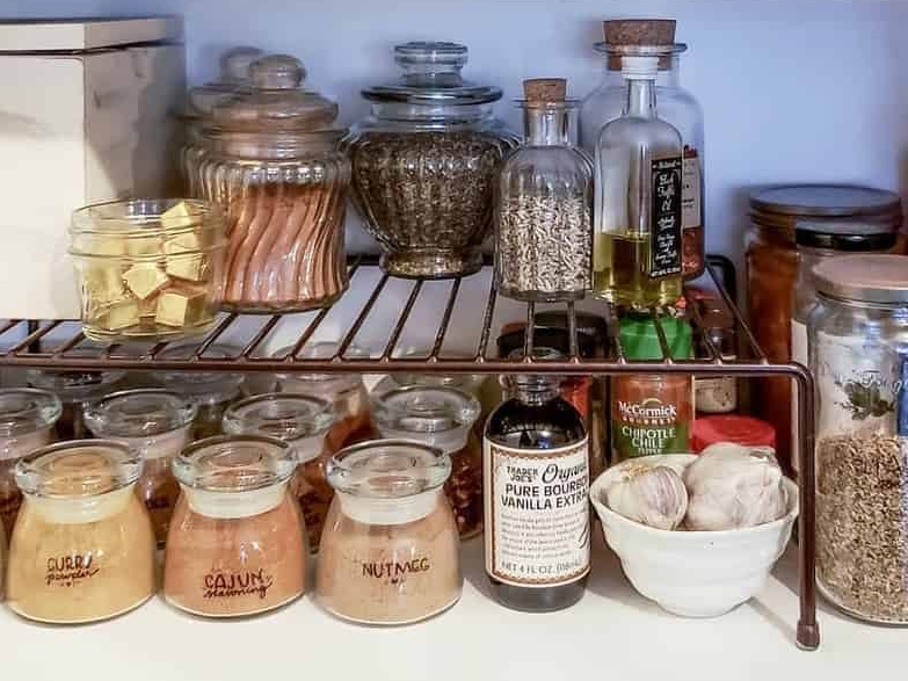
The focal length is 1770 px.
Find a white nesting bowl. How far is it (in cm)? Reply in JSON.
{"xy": [692, 552], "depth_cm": 91.4}
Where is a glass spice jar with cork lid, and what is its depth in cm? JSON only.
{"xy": [544, 203], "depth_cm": 99.7}
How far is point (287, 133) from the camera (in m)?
1.010
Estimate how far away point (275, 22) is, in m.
1.126
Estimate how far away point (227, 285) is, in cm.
99.2
